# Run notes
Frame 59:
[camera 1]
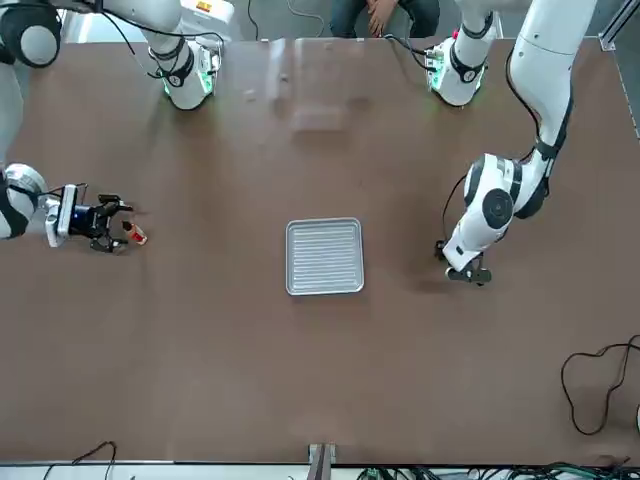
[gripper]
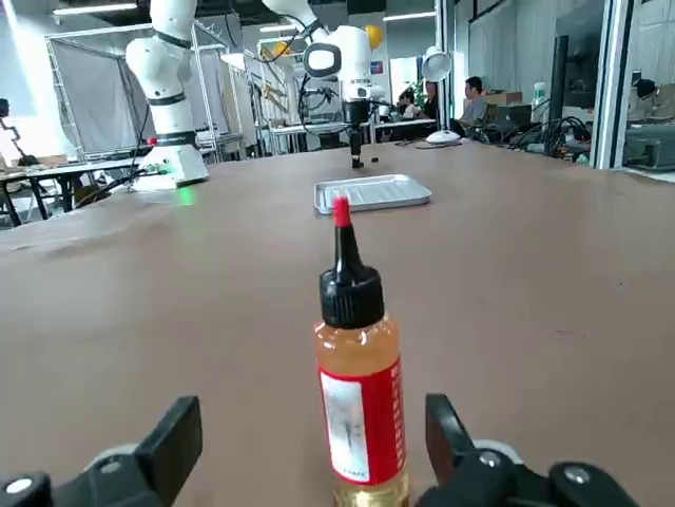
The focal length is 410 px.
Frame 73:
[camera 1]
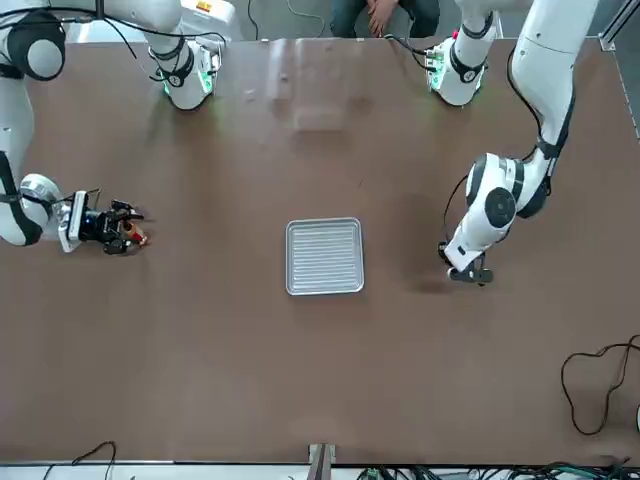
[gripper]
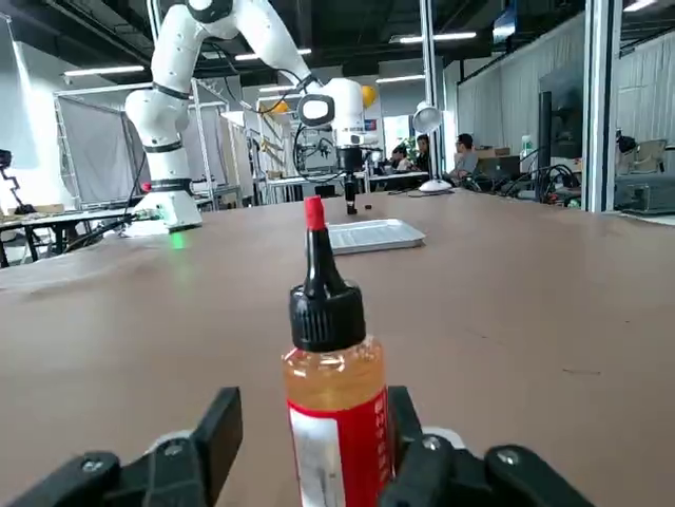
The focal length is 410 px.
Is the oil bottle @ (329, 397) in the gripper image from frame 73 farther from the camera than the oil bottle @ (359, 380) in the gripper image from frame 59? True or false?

False

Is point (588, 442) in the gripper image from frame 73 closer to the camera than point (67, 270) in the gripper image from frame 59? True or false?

True

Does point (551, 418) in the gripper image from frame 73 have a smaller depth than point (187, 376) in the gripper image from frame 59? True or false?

True

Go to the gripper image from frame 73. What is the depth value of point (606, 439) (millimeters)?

Around 193 millimetres

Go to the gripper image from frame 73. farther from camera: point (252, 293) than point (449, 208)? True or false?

False

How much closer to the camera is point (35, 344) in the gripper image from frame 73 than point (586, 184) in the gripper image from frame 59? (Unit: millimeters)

297 millimetres

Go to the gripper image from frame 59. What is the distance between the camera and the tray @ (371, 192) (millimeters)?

Around 789 millimetres

